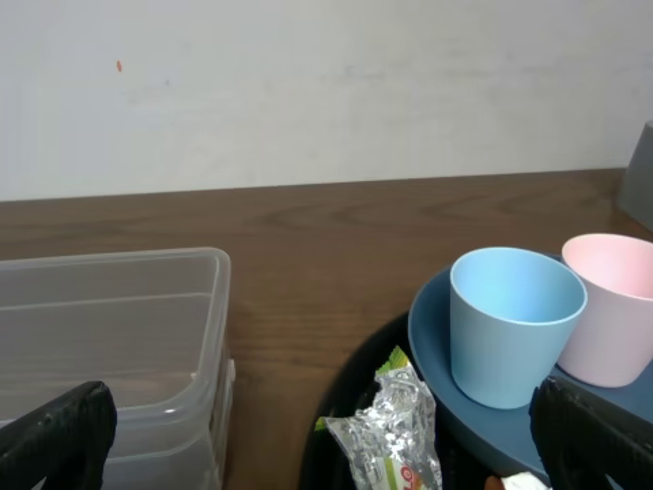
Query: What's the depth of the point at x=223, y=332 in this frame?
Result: 9.0 in.
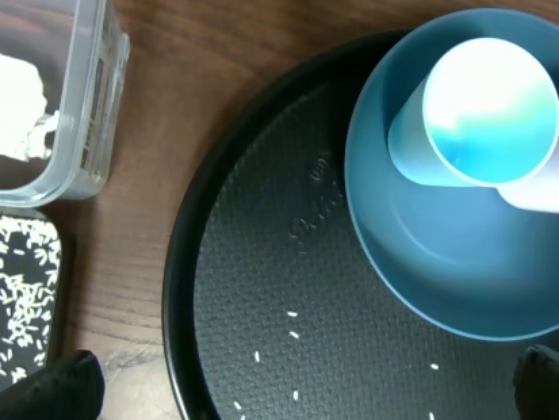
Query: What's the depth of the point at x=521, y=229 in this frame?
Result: 11.7 in.
